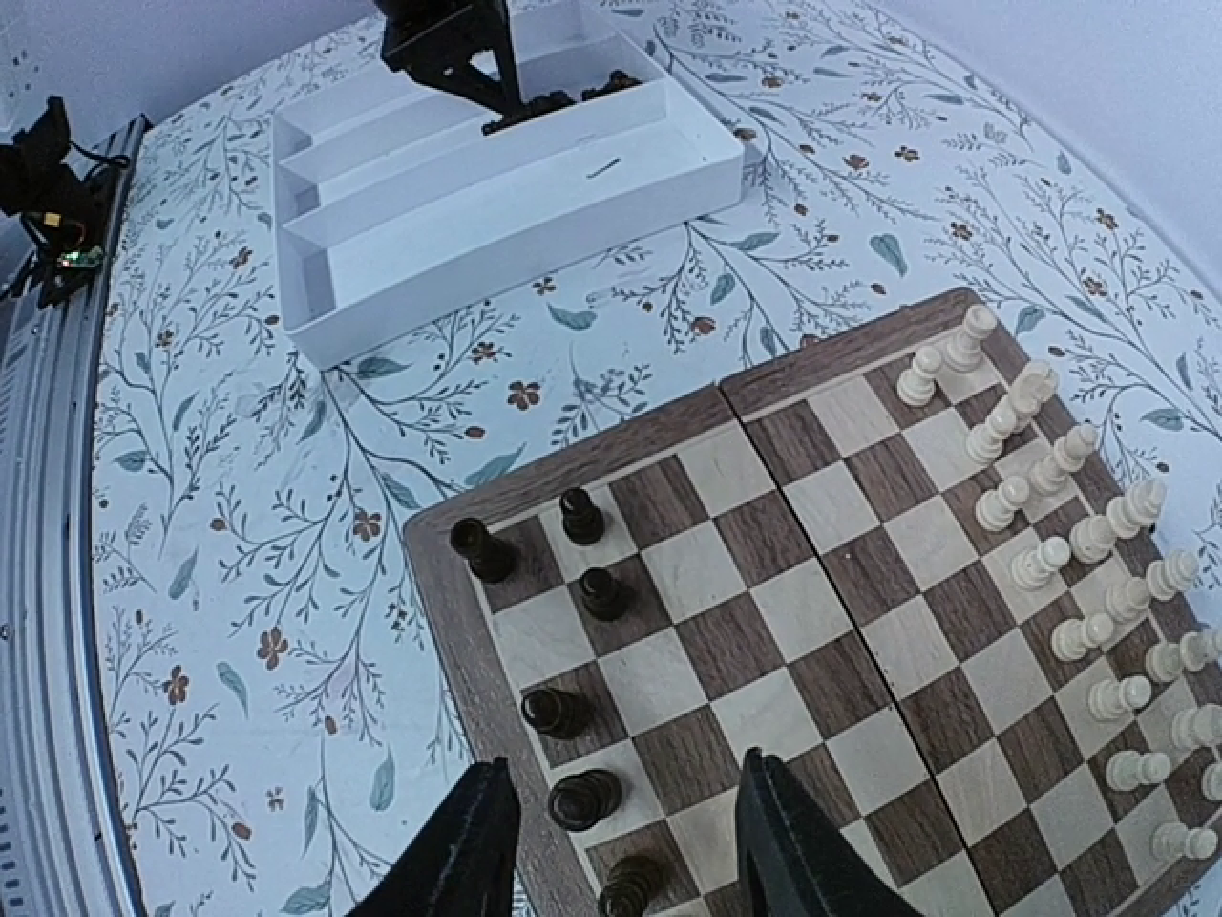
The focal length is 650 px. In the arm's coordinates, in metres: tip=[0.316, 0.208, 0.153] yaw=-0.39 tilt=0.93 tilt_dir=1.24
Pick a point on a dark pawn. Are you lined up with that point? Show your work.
Dark pawn: pixel (587, 797)
Going straight down, the gripper lands at: (655, 777)
Gap right in the picture ≈ -0.016 m
Gap up in the picture ≈ -0.005 m
Picture right, in the arm's axes = (cos(yaw), sin(yaw)) = (cos(-0.39), sin(-0.39)) = (0.925, -0.380)
Picture up, in the arm's axes = (-sin(yaw), cos(yaw)) = (0.380, 0.925)
Move = gap right × picture right + gap up × picture up = -0.016 × (0.925, -0.380) + (-0.005) × (0.380, 0.925) = (-0.017, 0.001) m
Goal = tip + move = (0.316, 0.208) + (-0.017, 0.001) = (0.299, 0.209) m
Length of the move = √((-0.017)² + 0.001²) = 0.017 m
Lined up (within 0.02 m)? 0.017 < 0.02, so yes
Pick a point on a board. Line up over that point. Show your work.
Board: pixel (829, 616)
Going straight down, the gripper lands at: (655, 777)
Gap right in the picture ≈ 0.064 m
Gap up in the picture ≈ 0.051 m
Picture right, in the arm's axes = (cos(yaw), sin(yaw)) = (cos(-0.39), sin(-0.39)) = (0.925, -0.380)
Picture up, in the arm's axes = (-sin(yaw), cos(yaw)) = (0.380, 0.925)
Move = gap right × picture right + gap up × picture up = 0.064 × (0.925, -0.380) + 0.051 × (0.380, 0.925) = (0.079, 0.023) m
Goal = tip + move = (0.316, 0.208) + (0.079, 0.023) = (0.395, 0.231) m
Length of the move = √(0.079² + 0.023²) = 0.082 m
Lined up already (within 0.02 m)? 0.082 ≥ 0.02, so no
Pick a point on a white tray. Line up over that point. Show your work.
White tray: pixel (413, 214)
Going straight down, the gripper lands at: (655, 777)
Gap right in the picture ≈ -0.136 m
Gap up in the picture ≈ 0.314 m
Picture right, in the arm's axes = (cos(yaw), sin(yaw)) = (cos(-0.39), sin(-0.39)) = (0.925, -0.380)
Picture up, in the arm's axes = (-sin(yaw), cos(yaw)) = (0.380, 0.925)
Move = gap right × picture right + gap up × picture up = -0.136 × (0.925, -0.380) + 0.314 × (0.380, 0.925) = (-0.006, 0.342) m
Goal = tip + move = (0.316, 0.208) + (-0.006, 0.342) = (0.310, 0.550) m
Length of the move = √((-0.006)² + 0.342²) = 0.342 m
Lined up already (within 0.02 m)? 0.342 ≥ 0.02, so no
